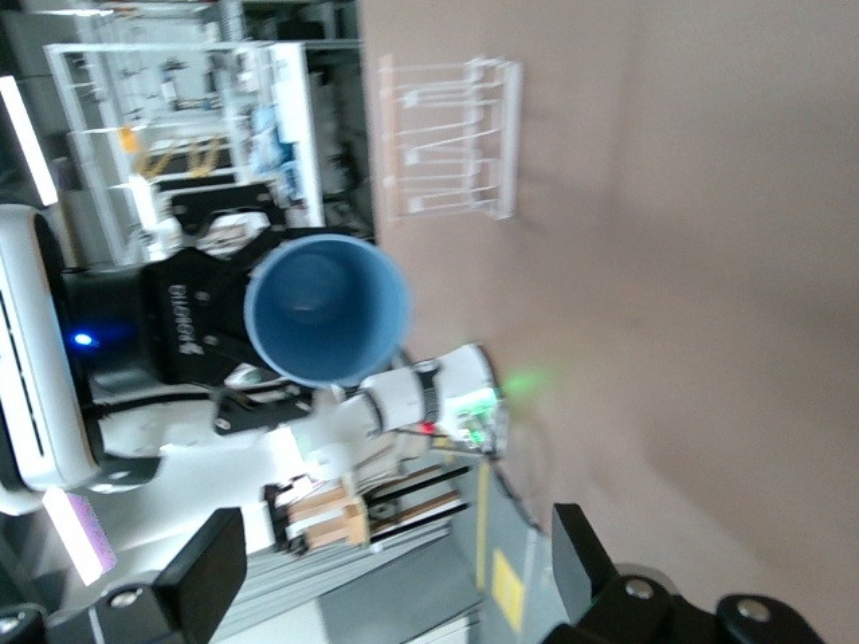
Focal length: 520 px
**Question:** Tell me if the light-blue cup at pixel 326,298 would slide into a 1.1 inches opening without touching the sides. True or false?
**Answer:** False

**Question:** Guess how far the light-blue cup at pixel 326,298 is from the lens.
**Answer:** The camera sees the light-blue cup at pixel 326,298 at a depth of 10.2 inches.

